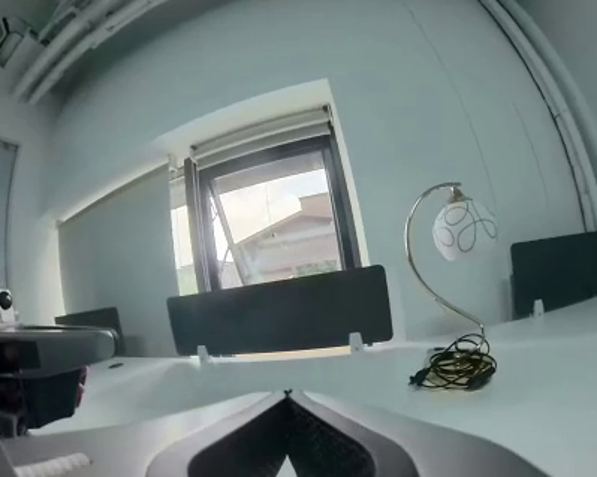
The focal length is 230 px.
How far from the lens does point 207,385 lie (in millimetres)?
512

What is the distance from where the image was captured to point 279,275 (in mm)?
1086

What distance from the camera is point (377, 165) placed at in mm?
773

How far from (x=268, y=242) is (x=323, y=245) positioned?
273 mm

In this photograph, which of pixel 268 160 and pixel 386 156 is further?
pixel 268 160

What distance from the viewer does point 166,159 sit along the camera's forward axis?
111.6cm

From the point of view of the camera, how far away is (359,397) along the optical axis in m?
0.371

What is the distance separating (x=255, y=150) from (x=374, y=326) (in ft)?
3.129

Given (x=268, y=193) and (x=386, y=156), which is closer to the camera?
(x=386, y=156)

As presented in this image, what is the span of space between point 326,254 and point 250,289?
1.527ft

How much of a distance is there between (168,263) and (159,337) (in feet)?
1.264

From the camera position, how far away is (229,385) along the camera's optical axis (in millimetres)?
502

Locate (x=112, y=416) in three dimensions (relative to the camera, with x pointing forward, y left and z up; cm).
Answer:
(33.6, 44.9, -39.8)

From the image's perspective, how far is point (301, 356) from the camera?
65.7 cm

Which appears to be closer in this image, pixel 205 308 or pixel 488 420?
pixel 488 420

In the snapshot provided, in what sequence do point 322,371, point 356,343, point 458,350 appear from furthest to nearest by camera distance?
point 356,343
point 322,371
point 458,350

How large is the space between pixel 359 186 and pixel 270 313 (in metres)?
0.524

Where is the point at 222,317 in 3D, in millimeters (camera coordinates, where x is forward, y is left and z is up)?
(722, 267, -268)

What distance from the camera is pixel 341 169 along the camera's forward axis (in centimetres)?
104.0

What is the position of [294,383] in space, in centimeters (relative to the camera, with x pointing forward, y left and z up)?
(47.2, 1.1, -34.8)

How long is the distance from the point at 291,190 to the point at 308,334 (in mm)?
727

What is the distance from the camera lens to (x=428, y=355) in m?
0.493

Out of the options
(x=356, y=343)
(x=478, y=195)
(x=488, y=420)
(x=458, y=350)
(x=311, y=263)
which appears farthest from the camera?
(x=311, y=263)
